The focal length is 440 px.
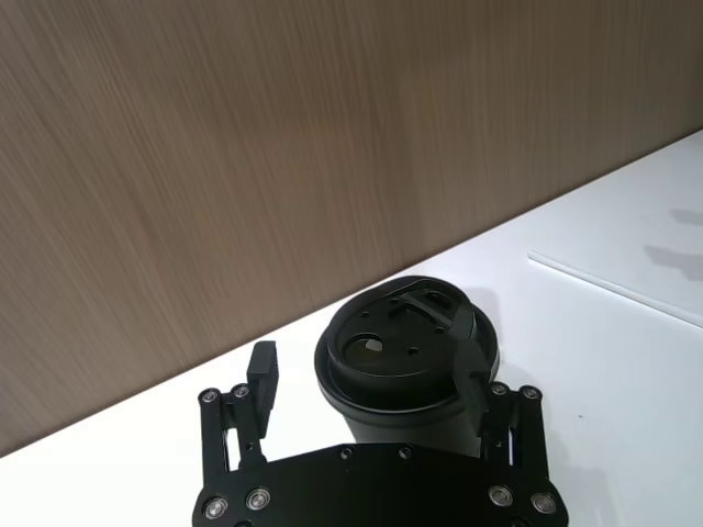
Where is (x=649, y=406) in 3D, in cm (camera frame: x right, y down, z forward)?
(18.6, 8.7, 26.9)

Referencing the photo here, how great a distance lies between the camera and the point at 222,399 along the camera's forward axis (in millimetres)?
139

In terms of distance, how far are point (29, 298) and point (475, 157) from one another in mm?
389

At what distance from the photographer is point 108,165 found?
293 mm

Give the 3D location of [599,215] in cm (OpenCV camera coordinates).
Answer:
(26.2, -5.6, 45.6)

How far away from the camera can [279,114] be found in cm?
32.7

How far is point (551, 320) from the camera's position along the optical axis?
352 millimetres

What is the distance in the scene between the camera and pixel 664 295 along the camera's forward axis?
345 millimetres

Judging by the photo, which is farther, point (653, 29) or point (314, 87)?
point (653, 29)

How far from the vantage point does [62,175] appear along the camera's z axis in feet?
0.931

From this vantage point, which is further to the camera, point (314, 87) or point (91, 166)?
point (314, 87)

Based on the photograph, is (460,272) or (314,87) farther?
(460,272)

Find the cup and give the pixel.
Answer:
[400, 351]

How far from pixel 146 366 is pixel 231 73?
24.7 cm

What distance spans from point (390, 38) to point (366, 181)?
0.114 meters

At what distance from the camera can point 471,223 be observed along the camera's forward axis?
1.482 feet

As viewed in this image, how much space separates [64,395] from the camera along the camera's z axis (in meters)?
0.349

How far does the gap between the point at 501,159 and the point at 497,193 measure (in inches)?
1.39
